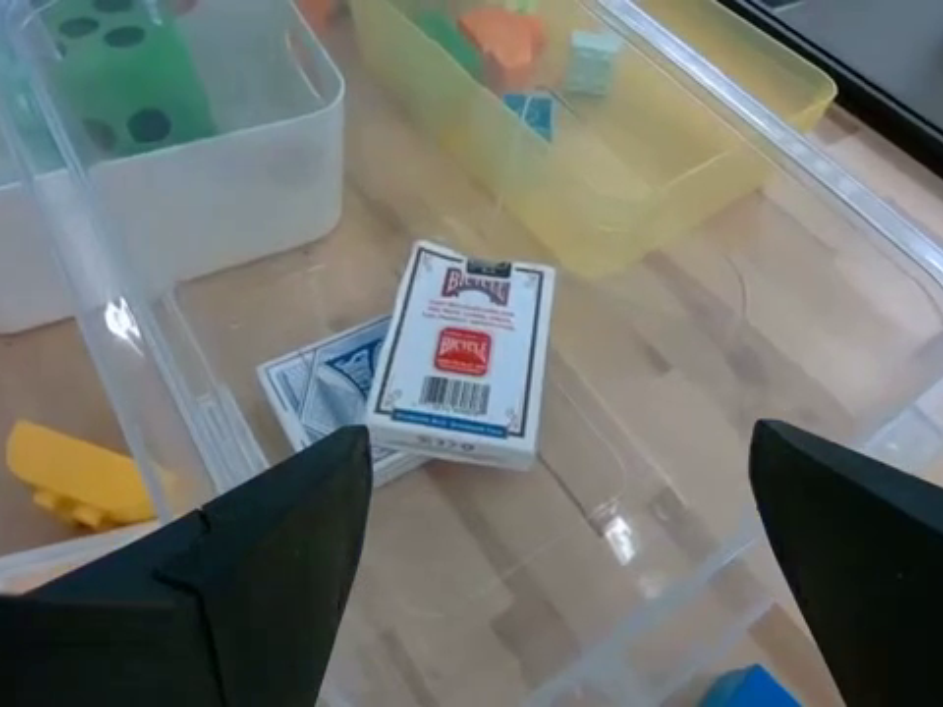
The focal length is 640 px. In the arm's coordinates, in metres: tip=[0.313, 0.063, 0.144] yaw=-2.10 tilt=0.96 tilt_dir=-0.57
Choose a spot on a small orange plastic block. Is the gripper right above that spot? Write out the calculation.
Small orange plastic block: pixel (83, 480)
Spot straight below the gripper: (521, 638)
Error right in the picture ≈ -0.156 m
Error up in the picture ≈ 0.041 m
Picture right, in the arm's axes = (cos(yaw), sin(yaw)) = (cos(-2.10), sin(-2.10)) = (-0.505, -0.863)
Picture up, in the arm's axes = (-sin(yaw), cos(yaw)) = (0.863, -0.505)
Move = error right * picture right + error up * picture up = -0.156 * (-0.505, -0.863) + 0.041 * (0.863, -0.505) = (0.114, 0.114) m
Target = tip + move = (0.313, 0.063) + (0.114, 0.114) = (0.427, 0.177) m
Distance to move = sqrt(0.114^2 + 0.114^2) = 0.161 m
Lined up (within 0.02 m)? 0.161 >= 0.02, so no
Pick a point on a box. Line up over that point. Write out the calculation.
Box: pixel (460, 374)
Spot straight below the gripper: (521, 638)
Error right in the picture ≈ -0.027 m
Error up in the picture ≈ 0.090 m
Picture right, in the arm's axes = (cos(yaw), sin(yaw)) = (cos(-2.10), sin(-2.10)) = (-0.505, -0.863)
Picture up, in the arm's axes = (-sin(yaw), cos(yaw)) = (0.863, -0.505)
Move = error right * picture right + error up * picture up = -0.027 * (-0.505, -0.863) + 0.090 * (0.863, -0.505) = (0.091, -0.022) m
Target = tip + move = (0.313, 0.063) + (0.091, -0.022) = (0.404, 0.041) m
Distance to move = sqrt(0.091^2 + (-0.022)^2) = 0.094 m
Lined up to begin with (within 0.02 m)? 0.094 >= 0.02, so no
